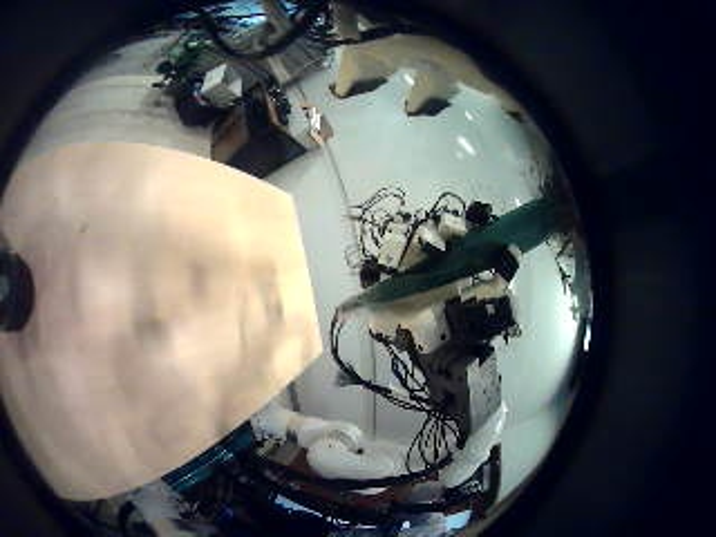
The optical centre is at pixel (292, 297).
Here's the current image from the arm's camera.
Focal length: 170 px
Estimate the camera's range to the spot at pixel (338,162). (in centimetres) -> Roughly 95 centimetres.
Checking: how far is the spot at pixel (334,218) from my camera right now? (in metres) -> It's about 1.06 metres away.
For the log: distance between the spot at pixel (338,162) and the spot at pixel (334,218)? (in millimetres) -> The distance is about 427 millimetres.
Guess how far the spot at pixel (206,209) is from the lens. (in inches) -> Its depth is about 15 inches.
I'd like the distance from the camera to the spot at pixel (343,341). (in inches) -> Approximately 46 inches.
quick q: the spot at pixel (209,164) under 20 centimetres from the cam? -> no
